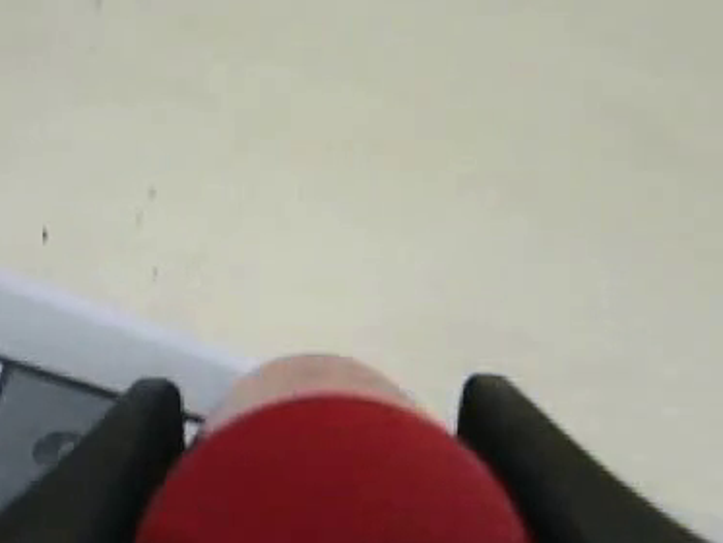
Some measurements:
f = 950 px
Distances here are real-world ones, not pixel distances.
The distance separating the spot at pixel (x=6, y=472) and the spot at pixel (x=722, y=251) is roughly 192 millimeters.
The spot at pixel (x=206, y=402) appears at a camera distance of 241 millimeters.
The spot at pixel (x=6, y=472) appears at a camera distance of 234 millimeters.
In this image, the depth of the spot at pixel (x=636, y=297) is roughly 257 millimeters.
